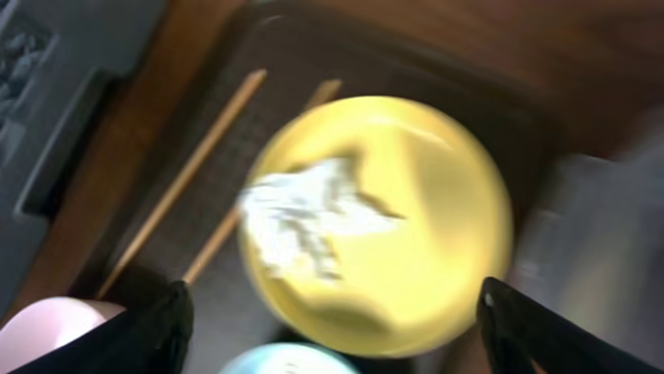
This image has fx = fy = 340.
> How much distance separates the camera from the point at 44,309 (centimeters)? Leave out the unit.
24.6
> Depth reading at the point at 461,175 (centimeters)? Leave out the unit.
24.2
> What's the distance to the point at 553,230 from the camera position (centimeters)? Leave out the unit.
22.8
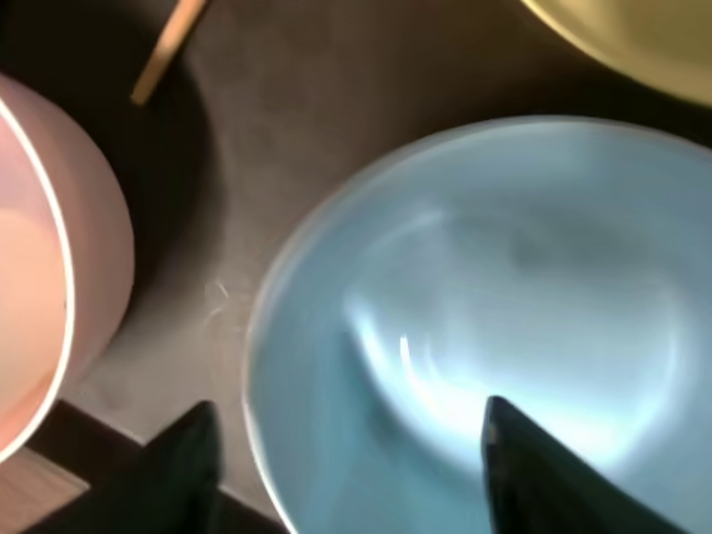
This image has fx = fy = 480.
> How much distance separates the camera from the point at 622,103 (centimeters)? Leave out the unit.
12.9
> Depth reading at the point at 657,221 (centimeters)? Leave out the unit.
11.7
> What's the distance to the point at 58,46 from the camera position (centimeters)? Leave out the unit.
14.2
